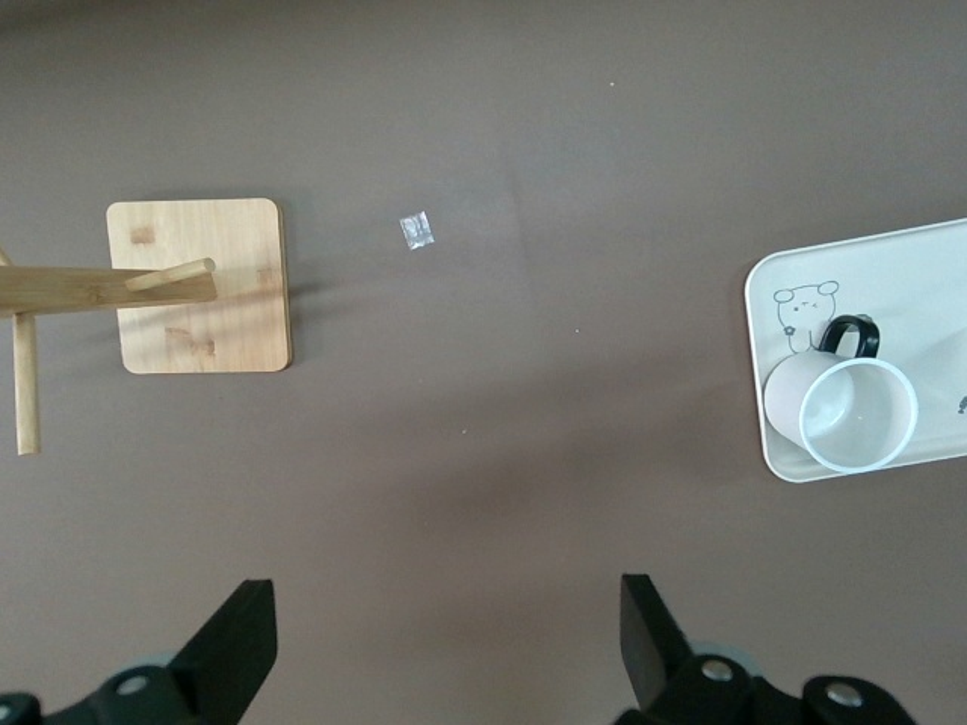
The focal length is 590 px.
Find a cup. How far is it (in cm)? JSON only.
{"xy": [843, 408], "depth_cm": 55.2}
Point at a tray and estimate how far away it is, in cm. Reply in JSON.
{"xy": [901, 278], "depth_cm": 53.1}
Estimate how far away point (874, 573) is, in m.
0.57
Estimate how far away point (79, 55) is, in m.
0.52
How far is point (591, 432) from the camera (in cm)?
56.1
